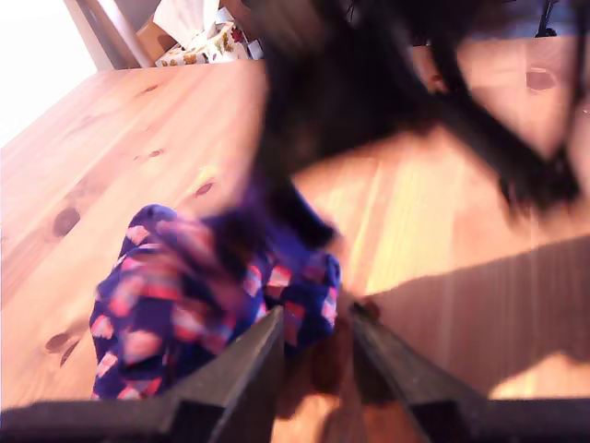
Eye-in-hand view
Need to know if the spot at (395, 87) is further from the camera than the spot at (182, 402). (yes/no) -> yes
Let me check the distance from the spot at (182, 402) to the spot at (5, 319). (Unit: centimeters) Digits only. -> 34.0
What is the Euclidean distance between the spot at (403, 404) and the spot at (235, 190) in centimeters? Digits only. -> 31.2
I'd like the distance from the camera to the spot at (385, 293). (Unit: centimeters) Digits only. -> 26.4
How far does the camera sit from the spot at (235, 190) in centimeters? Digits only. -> 37.3
